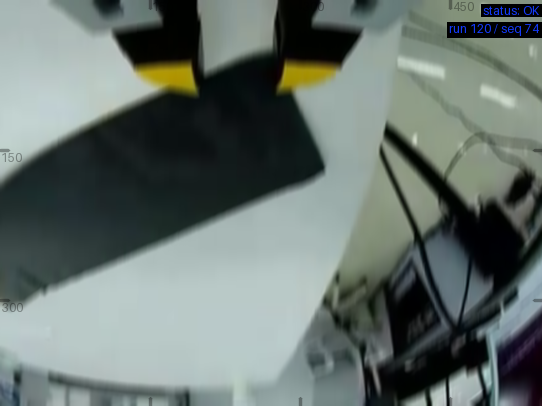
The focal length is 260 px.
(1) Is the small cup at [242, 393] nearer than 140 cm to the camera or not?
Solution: yes
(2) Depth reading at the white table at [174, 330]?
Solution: 33.8 cm
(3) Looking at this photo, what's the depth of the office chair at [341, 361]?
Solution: 177.4 cm
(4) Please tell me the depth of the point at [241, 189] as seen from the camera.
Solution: 18.4 cm
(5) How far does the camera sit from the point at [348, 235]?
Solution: 25.0 cm
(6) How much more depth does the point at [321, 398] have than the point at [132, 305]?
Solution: 125.3 cm
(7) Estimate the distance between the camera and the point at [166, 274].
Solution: 23.8 cm
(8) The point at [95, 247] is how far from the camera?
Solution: 19.2 cm
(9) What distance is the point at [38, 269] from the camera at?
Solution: 19.6 cm
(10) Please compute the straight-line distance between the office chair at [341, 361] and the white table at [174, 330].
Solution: 192.9 cm
